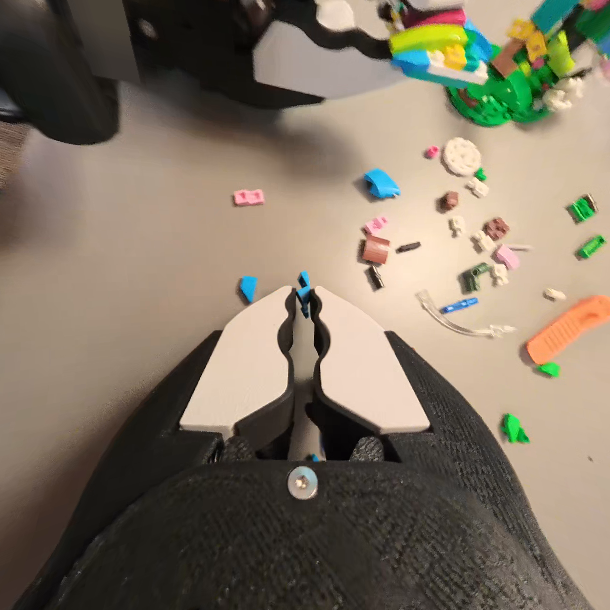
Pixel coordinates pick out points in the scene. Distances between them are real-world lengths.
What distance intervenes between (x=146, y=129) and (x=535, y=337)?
29.0 centimetres

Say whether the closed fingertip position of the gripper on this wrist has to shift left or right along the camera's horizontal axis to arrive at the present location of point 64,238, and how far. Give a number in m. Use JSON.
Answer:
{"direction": "left", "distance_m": 0.135}

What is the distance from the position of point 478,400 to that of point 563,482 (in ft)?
0.247

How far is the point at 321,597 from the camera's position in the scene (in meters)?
0.037

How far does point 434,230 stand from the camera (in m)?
0.181

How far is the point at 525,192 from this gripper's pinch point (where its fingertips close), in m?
0.194

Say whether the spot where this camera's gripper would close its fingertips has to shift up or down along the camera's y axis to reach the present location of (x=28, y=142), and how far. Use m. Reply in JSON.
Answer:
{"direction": "up", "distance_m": 0.087}

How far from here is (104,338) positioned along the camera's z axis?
0.140m

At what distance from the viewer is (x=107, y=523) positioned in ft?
0.156

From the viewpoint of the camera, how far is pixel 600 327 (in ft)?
0.615

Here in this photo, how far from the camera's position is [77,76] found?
0.243ft

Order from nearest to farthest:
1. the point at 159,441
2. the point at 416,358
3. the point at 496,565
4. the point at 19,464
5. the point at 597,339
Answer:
the point at 496,565 → the point at 159,441 → the point at 416,358 → the point at 19,464 → the point at 597,339

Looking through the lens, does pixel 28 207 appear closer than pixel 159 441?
No

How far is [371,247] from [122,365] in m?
0.160

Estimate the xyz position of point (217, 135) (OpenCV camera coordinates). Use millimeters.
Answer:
(-58, -111, 168)

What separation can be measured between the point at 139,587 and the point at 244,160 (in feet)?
0.622

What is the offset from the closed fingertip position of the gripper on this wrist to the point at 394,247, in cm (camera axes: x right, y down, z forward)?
(6.1, -3.2, 2.9)

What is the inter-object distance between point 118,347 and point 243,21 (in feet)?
0.573

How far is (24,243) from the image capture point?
141 mm

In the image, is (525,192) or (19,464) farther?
(525,192)

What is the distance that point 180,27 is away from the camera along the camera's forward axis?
121mm

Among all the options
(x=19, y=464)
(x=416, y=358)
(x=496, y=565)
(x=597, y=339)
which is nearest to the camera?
(x=496, y=565)

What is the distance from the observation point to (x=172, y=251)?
0.501 feet

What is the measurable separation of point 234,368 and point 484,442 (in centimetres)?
6.9

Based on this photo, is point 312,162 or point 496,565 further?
point 312,162

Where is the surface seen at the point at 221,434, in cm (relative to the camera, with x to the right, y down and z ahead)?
(-2.0, 3.2, 6.3)

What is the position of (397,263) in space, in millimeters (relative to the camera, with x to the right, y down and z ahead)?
(63, -28, 173)
